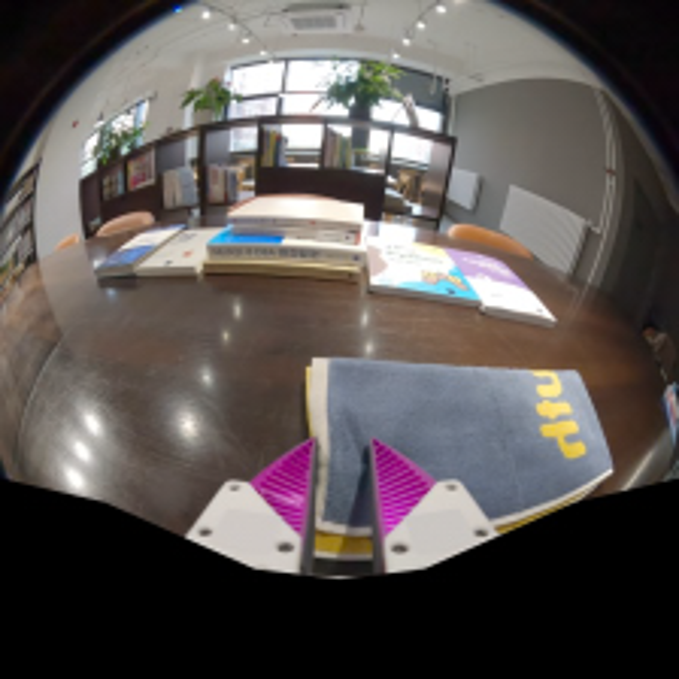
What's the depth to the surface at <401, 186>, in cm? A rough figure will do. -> 381 cm
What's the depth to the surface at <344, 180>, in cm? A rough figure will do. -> 127 cm
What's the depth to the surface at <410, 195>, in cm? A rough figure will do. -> 381 cm
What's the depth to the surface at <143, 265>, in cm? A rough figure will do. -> 38 cm
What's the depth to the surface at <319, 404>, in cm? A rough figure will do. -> 22 cm
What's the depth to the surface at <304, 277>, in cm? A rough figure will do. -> 41 cm
